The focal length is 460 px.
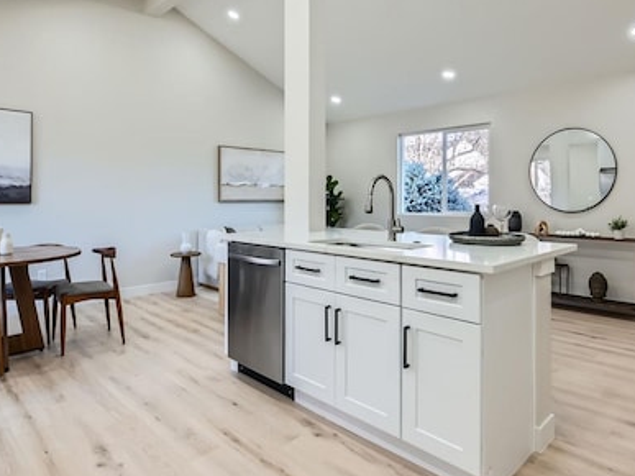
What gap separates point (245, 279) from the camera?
9.59 feet

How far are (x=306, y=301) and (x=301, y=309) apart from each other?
0.22 feet

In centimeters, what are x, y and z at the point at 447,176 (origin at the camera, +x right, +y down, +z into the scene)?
(171, -85, 620)

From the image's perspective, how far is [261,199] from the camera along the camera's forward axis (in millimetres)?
6672

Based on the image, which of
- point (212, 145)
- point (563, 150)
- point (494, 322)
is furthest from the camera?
point (212, 145)

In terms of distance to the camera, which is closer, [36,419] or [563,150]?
[36,419]

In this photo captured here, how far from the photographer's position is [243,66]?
634cm

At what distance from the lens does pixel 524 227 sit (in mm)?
5436

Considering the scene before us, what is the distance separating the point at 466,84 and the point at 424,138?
1.07m

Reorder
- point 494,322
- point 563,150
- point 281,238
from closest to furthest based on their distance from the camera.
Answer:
point 494,322, point 281,238, point 563,150

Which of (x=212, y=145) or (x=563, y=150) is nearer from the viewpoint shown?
(x=563, y=150)

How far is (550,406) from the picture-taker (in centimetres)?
239

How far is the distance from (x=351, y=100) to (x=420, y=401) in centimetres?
527

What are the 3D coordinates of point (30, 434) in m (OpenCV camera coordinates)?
(-1.43, 0.96, 2.29)

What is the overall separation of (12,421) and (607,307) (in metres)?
4.99

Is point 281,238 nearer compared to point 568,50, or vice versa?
point 281,238

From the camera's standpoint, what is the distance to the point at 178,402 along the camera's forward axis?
8.75 feet

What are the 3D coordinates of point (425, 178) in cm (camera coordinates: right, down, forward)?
(149, -86, 645)

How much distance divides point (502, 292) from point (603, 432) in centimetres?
111

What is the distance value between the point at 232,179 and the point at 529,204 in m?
3.73

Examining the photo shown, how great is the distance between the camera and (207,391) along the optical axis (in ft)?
9.29

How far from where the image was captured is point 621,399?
2825 mm

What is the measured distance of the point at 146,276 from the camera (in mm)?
5515
